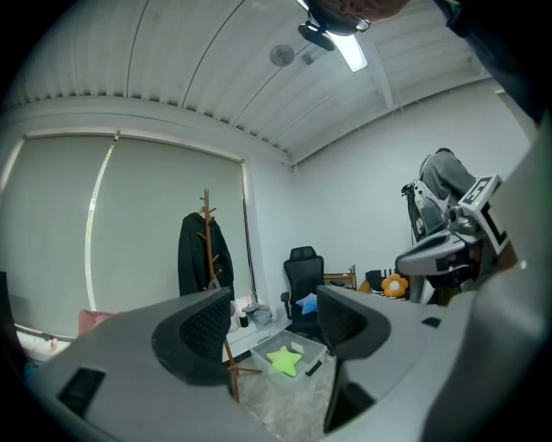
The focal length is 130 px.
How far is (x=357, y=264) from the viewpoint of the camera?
1.745 meters

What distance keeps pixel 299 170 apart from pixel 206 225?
222.3cm

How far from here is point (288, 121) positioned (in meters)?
1.783

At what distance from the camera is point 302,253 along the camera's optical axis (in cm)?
175.7

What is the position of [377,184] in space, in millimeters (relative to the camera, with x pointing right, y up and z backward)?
(1505, 560, -1589)

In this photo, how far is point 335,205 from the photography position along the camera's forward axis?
204.0 centimetres

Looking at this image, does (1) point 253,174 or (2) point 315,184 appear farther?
(2) point 315,184

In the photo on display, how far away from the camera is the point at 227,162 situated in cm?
188.2

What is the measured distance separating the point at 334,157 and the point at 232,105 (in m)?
1.831

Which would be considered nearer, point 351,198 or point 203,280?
point 203,280

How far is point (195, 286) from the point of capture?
67.7cm

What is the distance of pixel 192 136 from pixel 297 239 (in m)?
2.225

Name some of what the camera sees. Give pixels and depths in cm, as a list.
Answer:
- stand (207, 226): 96.5 cm

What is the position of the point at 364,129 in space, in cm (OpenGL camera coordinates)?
(150.2, 157.2, -165.6)

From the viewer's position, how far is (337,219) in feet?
6.604

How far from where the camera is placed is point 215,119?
5.004 ft

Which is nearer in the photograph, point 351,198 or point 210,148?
point 210,148

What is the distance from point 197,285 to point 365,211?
7.125 feet
